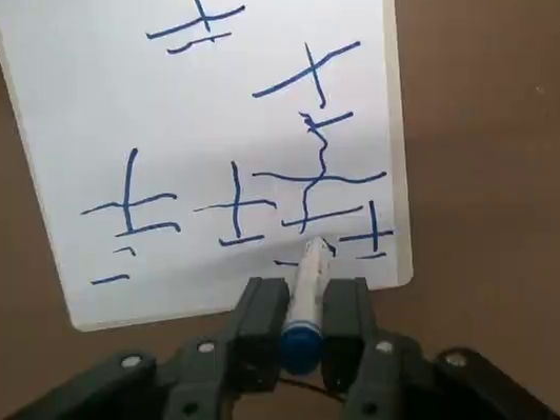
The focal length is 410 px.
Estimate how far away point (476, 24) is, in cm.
24.6
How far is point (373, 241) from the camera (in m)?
0.27
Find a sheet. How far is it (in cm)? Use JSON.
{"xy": [194, 72], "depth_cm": 23.4}
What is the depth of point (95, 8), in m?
0.22
